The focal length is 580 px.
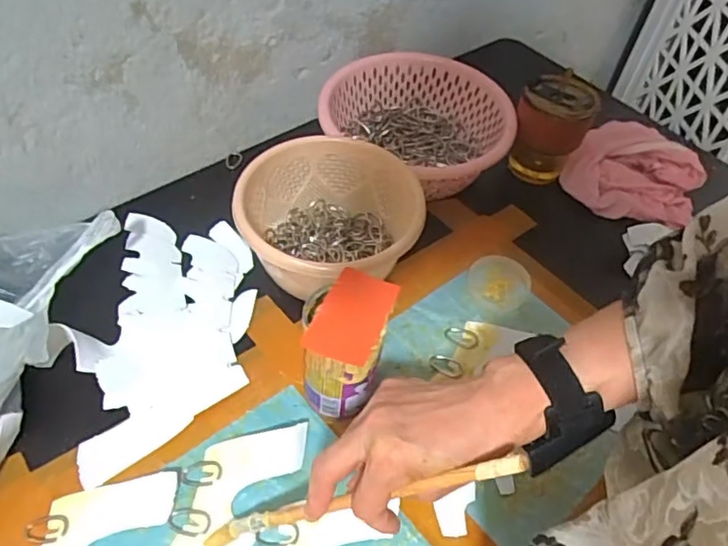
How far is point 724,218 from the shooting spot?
1.149 feet

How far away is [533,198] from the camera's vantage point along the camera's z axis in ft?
2.31

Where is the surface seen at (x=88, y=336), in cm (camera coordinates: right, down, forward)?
(-25.0, 5.8, 52.9)

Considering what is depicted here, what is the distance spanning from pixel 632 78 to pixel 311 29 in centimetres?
71.5

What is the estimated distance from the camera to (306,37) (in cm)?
67.0

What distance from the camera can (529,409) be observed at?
35.5 cm

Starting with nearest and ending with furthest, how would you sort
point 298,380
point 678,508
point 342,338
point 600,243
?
point 678,508
point 342,338
point 298,380
point 600,243

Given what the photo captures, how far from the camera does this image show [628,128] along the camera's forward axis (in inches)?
28.57

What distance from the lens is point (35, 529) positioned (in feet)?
1.45

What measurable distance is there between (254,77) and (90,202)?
0.23m

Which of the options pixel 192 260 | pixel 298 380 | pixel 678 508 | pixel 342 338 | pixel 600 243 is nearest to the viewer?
pixel 678 508

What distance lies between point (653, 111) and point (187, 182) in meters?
0.84

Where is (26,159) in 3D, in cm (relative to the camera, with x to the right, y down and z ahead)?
(-32.1, -10.8, 55.3)

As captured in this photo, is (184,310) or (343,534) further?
(184,310)

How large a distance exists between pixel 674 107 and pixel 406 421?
0.90 m

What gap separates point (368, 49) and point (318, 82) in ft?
0.26

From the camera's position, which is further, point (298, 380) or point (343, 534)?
point (298, 380)

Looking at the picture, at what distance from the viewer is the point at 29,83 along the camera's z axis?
0.51 m

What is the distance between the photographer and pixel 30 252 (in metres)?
0.53

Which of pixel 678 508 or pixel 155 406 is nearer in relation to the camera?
pixel 678 508

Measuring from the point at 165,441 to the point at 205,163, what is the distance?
1.105ft

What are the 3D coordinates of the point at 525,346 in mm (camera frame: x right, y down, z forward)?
(106, 48, 382)

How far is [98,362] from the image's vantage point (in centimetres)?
51.9
